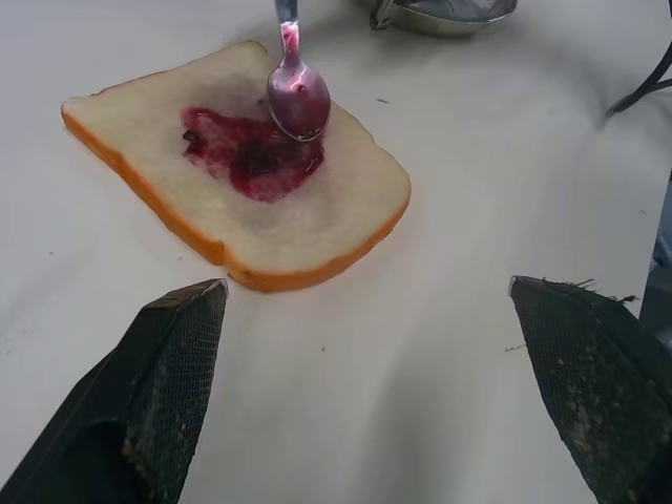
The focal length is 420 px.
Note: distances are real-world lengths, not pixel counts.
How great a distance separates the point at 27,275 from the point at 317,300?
10.0cm

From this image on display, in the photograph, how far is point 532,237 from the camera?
0.20 metres

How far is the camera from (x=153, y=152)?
0.17 m

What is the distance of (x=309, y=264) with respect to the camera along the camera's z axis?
15.2 cm

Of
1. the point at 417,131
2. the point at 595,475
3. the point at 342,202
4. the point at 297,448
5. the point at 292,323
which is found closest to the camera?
the point at 595,475

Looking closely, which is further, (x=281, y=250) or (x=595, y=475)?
(x=281, y=250)

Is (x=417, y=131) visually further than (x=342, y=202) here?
Yes

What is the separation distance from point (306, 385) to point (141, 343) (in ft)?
0.26

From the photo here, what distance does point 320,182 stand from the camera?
177 millimetres

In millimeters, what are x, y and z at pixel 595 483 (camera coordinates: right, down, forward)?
(44, 38, 69)

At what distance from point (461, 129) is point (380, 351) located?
0.486 feet

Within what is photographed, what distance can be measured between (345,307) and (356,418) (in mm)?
41

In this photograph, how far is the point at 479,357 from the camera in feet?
0.51

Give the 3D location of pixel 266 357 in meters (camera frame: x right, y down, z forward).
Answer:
(-0.022, 0.034, 0.142)

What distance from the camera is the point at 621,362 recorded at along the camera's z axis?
6.3 centimetres

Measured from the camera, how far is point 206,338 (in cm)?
8.7

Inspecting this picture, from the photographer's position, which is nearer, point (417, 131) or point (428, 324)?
point (428, 324)

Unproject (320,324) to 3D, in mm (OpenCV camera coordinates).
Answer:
(-4, 25, 152)

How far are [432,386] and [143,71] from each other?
0.669ft

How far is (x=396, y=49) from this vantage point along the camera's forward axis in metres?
0.27

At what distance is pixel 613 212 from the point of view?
222 mm

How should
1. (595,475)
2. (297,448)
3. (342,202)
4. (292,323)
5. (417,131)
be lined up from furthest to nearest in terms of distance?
(417,131), (342,202), (292,323), (297,448), (595,475)
